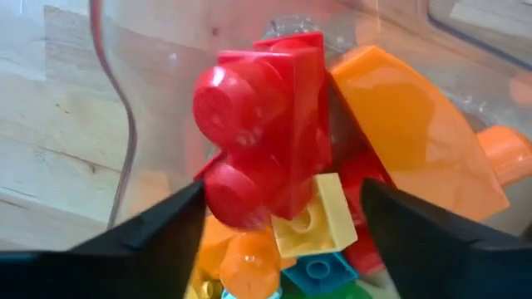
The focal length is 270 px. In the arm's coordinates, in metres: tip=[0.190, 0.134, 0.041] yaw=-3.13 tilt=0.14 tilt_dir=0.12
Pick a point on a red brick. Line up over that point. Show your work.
Red brick: at (266, 134)
Spot straight below the gripper: (291, 194)
Offset right in the image ≈ -0.009 m
Offset up in the image ≈ 0.028 m
Image right, in the arm's axes = (cos(yaw), sin(yaw)) = (cos(-3.13), sin(-3.13)) = (-1.000, -0.012)
Image up, in the arm's axes = (-sin(yaw), cos(yaw)) = (0.012, -1.000)
Move = offset right × image right + offset up × image up = -0.009 × (-1.000, -0.012) + 0.028 × (0.012, -1.000) = (0.009, -0.028) m
Target = tip + move = (0.190, 0.134) + (0.009, -0.028) = (0.199, 0.106) m
Length of the move = √(0.009² + (-0.028)²) = 0.029 m
Lined up before moving (within 0.02 m)? 0.029 ≥ 0.02, so no
